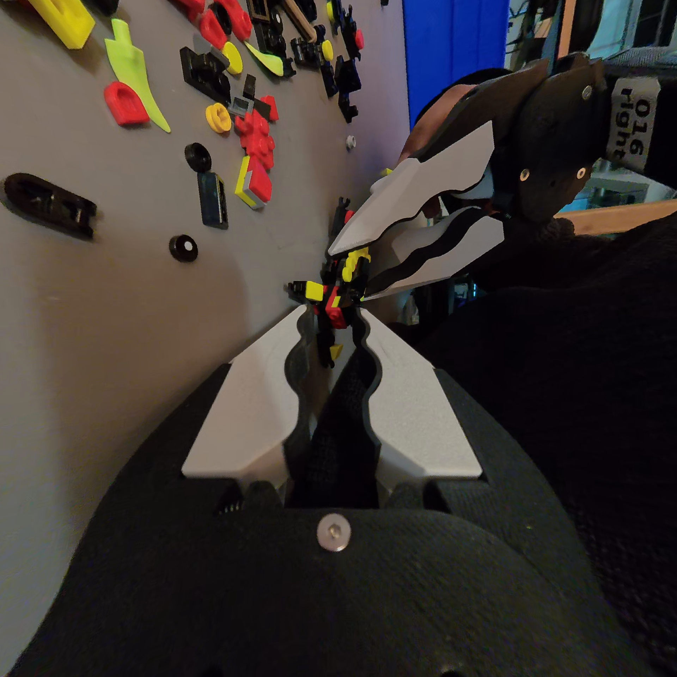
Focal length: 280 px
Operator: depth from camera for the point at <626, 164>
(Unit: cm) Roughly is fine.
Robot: From the viewpoint of this photo, the point at <626, 164> is 15 cm away.
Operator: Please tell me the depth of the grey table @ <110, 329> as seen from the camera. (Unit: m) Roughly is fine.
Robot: The distance from the camera to the grey table @ <110, 329> is 0.07 m.
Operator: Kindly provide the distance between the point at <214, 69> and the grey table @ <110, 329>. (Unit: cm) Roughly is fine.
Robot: A straight line from the point at <214, 69> to the grey table @ <110, 329> would be 8 cm long.
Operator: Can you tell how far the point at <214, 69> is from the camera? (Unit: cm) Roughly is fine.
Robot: In camera coordinates, the point at <214, 69> has a depth of 9 cm.
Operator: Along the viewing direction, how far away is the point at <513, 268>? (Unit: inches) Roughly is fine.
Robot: The point at <513, 268> is at a depth of 12 in.
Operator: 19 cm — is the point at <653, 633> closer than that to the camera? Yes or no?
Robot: Yes.
